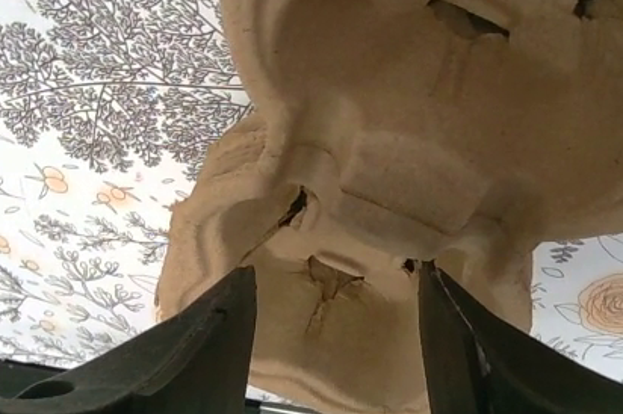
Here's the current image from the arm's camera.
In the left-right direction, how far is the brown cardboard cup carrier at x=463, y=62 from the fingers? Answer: right: 0.031m
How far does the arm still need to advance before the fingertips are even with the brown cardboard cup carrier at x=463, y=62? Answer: about 0.039m
